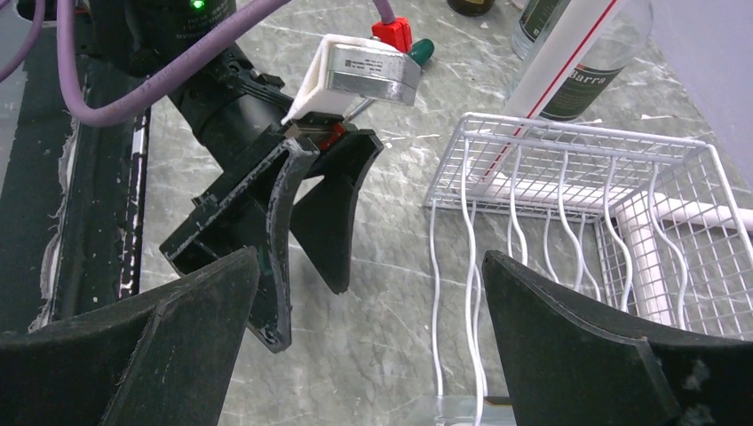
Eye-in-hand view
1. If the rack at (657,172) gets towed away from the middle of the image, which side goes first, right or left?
Right
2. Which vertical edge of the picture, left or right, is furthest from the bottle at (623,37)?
Left
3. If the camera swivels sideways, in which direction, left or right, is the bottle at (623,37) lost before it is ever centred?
Left
